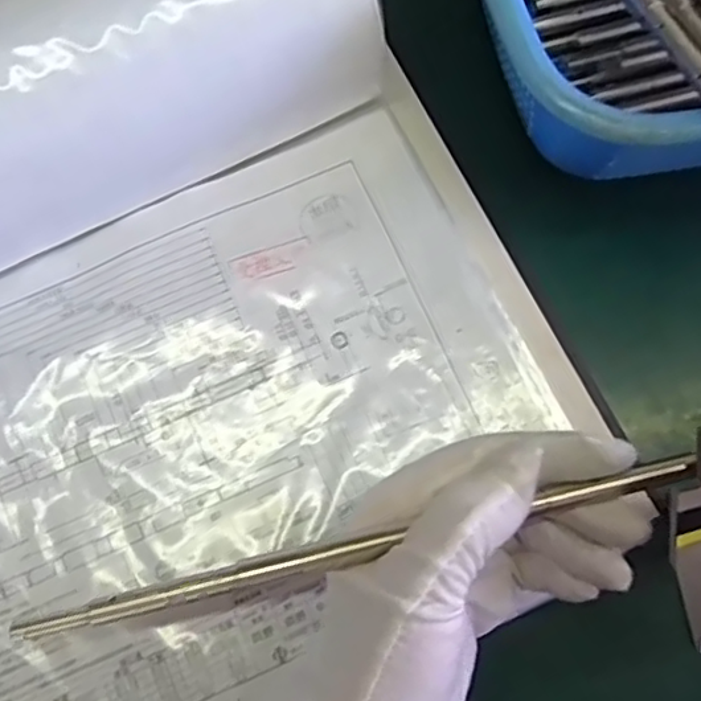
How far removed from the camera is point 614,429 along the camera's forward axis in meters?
0.299

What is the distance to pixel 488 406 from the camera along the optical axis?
29.4 centimetres

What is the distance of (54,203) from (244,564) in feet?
0.537

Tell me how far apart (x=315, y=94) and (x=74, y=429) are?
167mm

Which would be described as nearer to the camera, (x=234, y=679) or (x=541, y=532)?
(x=541, y=532)

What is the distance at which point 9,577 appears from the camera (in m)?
0.287

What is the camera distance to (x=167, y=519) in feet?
0.955

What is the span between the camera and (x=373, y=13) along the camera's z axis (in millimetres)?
289

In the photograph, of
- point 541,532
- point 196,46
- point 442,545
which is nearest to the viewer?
point 442,545

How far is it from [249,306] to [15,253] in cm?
9.7

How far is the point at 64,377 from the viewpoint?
301 mm

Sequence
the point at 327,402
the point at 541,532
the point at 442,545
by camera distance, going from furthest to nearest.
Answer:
the point at 327,402 → the point at 541,532 → the point at 442,545

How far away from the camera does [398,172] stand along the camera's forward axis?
32.3 cm

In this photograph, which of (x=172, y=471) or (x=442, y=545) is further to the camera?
(x=172, y=471)

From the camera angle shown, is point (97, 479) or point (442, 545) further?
point (97, 479)

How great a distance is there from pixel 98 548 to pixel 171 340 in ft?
0.285

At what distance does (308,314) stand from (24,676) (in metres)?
0.176

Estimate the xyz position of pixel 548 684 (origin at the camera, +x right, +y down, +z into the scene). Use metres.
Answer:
(0.072, 0.122, 0.270)

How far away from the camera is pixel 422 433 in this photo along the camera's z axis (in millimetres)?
294

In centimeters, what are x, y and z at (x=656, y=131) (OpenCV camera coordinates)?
(10.2, -7.3, 25.2)

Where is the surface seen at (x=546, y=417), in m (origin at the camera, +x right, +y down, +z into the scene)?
(0.077, 0.026, 0.293)

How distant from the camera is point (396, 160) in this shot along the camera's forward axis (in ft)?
1.065

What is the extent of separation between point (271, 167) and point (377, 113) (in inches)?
2.09
